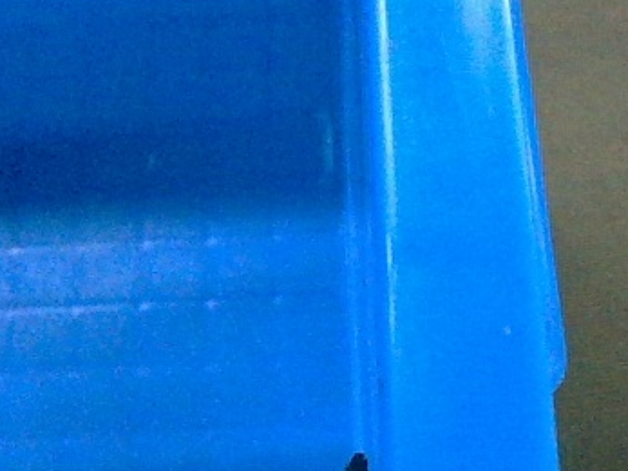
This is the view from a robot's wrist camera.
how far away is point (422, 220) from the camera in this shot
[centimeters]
7.0 cm.
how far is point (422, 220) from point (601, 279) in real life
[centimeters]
34.3 cm
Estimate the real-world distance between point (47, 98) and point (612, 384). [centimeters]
Close to 27.5 cm.
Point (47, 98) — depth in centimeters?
It's roughly 26.2 cm from the lens.
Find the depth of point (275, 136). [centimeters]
I'd say 25.3 cm.
